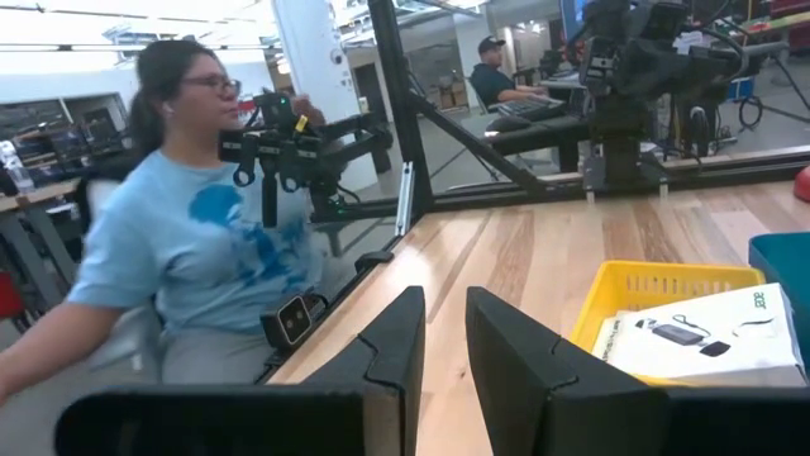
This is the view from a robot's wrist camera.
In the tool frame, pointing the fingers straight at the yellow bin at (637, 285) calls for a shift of 19 centimeters to the right and 11 centimeters down.
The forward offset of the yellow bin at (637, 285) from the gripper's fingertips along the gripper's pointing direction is 22 centimeters.
